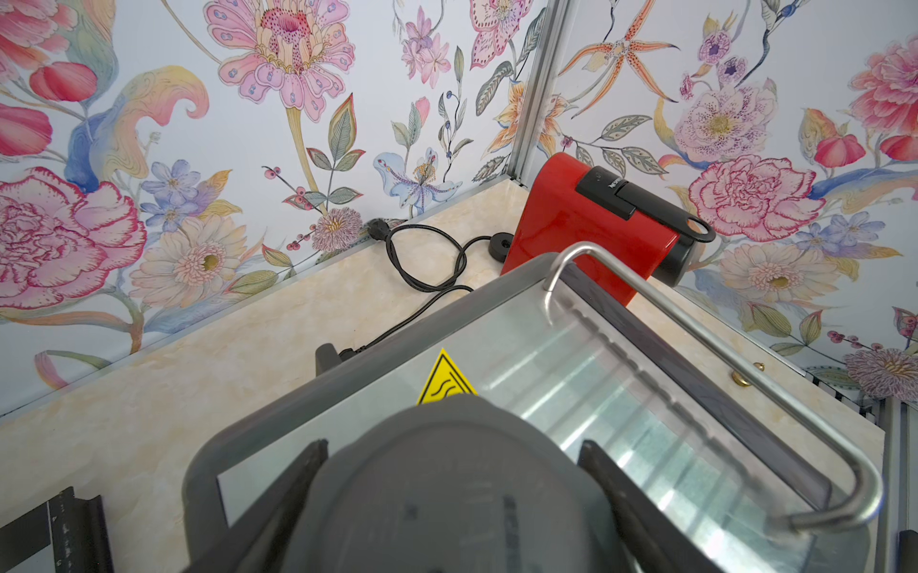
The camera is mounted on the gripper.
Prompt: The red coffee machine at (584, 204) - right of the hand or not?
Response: Yes.

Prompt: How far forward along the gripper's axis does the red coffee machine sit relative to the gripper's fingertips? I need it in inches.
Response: 13.0 in.

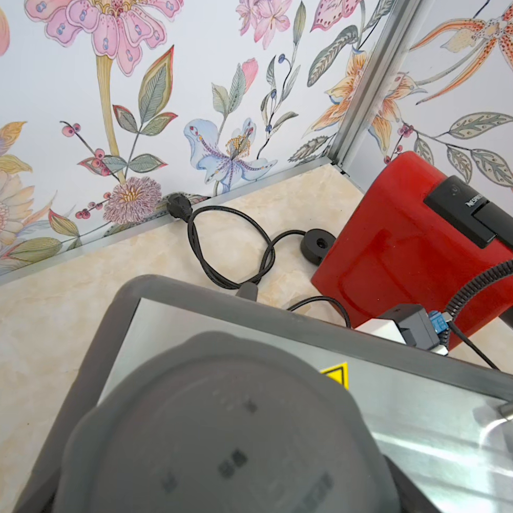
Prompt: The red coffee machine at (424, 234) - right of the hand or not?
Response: Yes.

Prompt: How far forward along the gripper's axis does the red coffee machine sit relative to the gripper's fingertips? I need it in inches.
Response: 11.4 in.

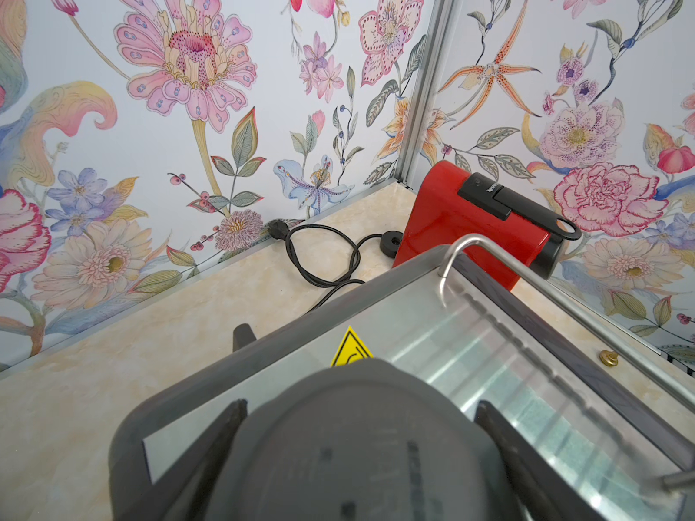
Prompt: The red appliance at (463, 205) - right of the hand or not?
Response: Yes.

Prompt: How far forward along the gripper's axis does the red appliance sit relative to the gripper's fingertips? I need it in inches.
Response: 12.9 in.

